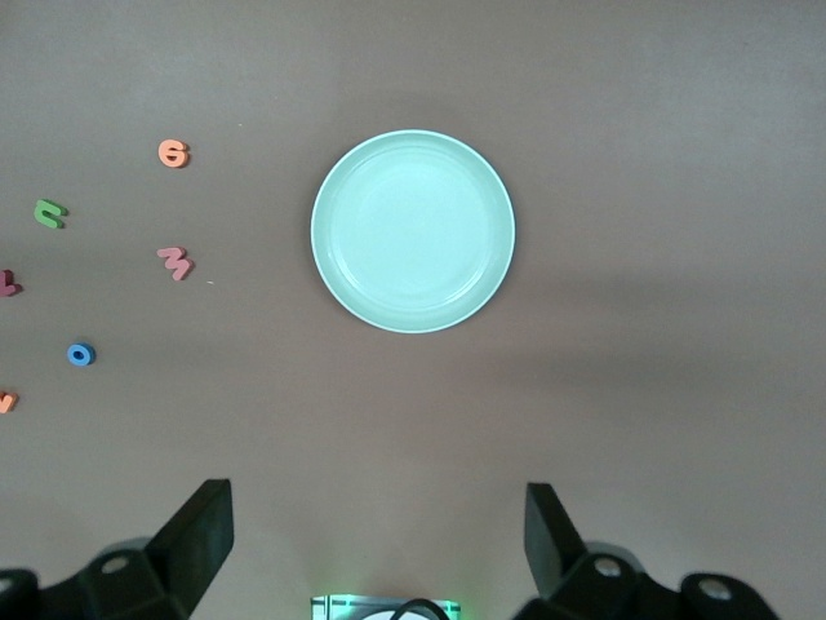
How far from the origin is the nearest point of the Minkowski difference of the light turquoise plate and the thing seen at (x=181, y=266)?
13.3 cm.
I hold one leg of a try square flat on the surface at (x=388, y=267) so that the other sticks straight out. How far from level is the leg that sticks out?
88 degrees.
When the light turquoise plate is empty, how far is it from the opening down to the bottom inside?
2.1 cm.
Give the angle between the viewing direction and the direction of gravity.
17 degrees.
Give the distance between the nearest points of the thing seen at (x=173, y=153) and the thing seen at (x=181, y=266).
8.0 cm.
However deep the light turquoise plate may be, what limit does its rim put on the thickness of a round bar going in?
18.7 cm.
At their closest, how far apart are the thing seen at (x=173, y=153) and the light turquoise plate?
13.2 cm.
